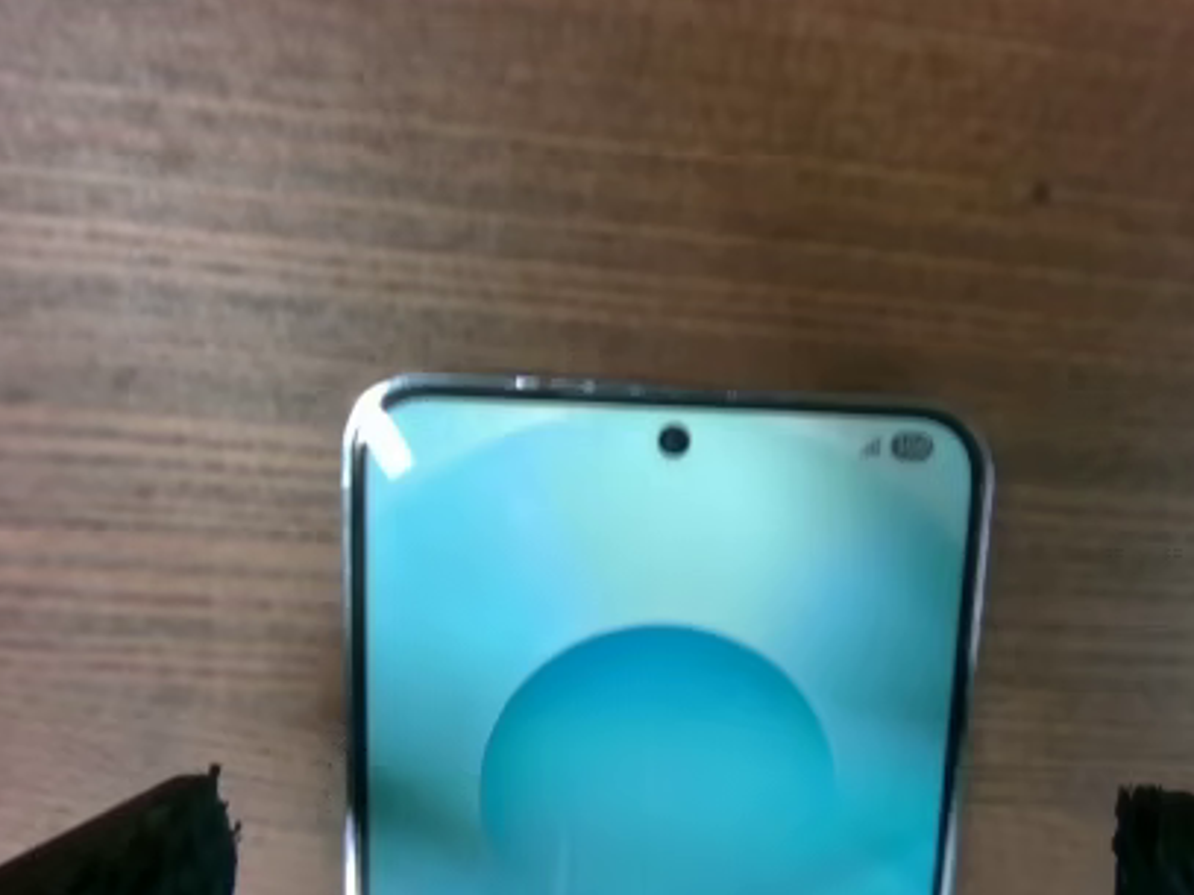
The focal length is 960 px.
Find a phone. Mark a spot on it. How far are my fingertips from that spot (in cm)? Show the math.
Where the fingertips would meet: at (684, 835), depth ~ 9.5 cm
Phone: at (664, 567), depth ~ 11.0 cm
Forward = object depth - fingertip depth = 11.0 - 9.5 = 1.5 cm
Right of the fingertips ~ -0.2 cm
Down from the fingertips ~ -2.6 cm
Total distance = sqrt(forward**2 + right**2 + down**2) = sqrt(1.5**2 + (-0.2)**2 + (-2.6)**2) = 3.0 cm
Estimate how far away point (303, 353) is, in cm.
11.2
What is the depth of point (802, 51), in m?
0.110
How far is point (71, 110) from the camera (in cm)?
10.7
